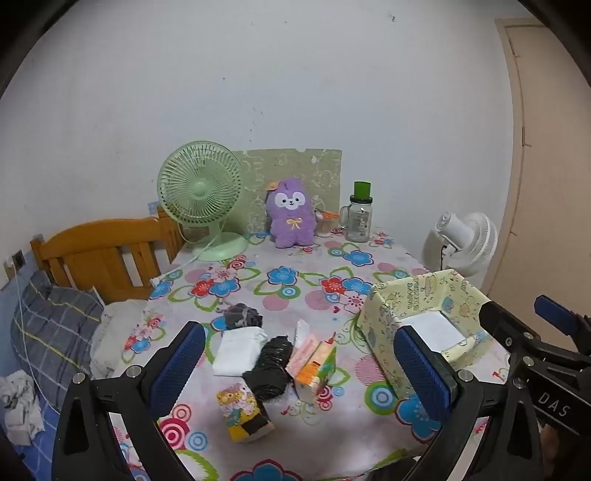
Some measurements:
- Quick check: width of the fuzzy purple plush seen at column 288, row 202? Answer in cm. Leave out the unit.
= 12.8
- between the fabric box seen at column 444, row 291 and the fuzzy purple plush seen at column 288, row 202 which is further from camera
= fuzzy purple plush
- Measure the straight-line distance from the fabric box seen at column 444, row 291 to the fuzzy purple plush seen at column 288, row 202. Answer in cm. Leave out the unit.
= 48.0
